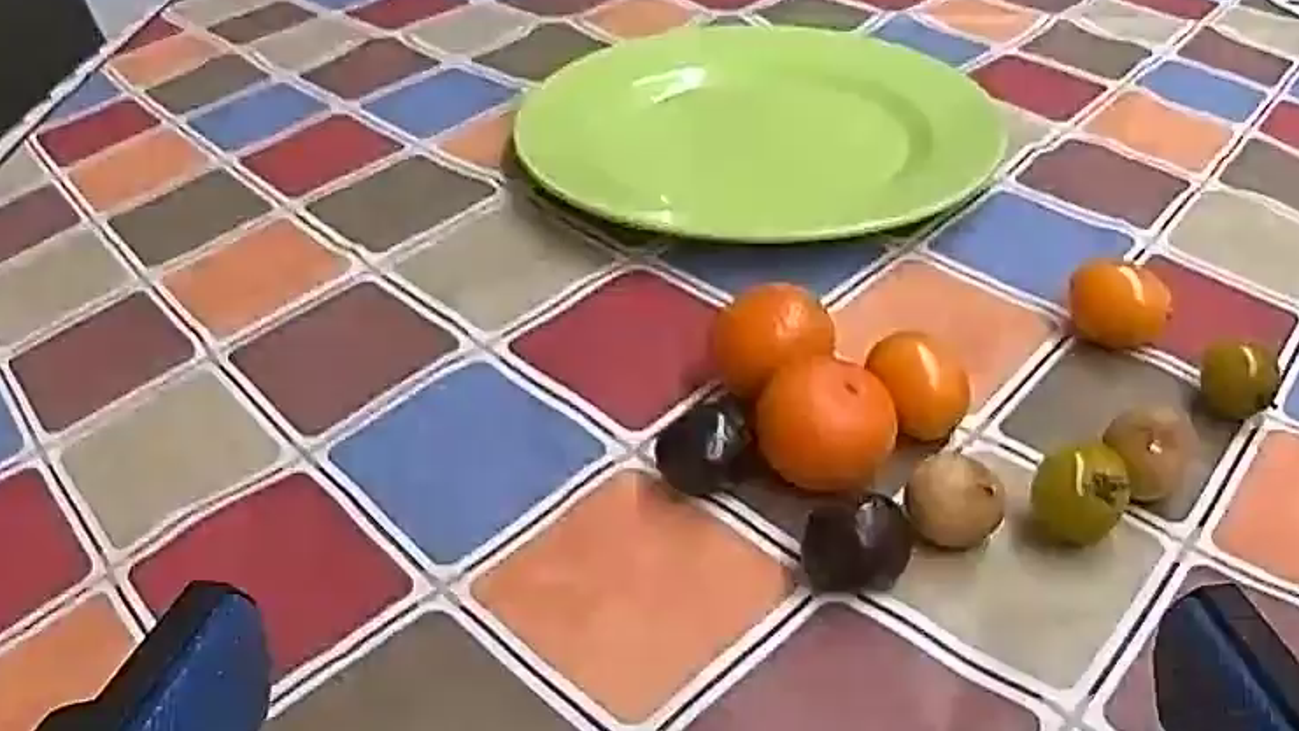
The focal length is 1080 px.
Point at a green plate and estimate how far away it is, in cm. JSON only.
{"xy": [709, 134], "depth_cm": 49.9}
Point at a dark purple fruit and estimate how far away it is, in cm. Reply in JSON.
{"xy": [856, 546], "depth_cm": 27.2}
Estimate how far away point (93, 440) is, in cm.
32.7
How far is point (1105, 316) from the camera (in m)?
0.35
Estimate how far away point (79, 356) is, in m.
0.37
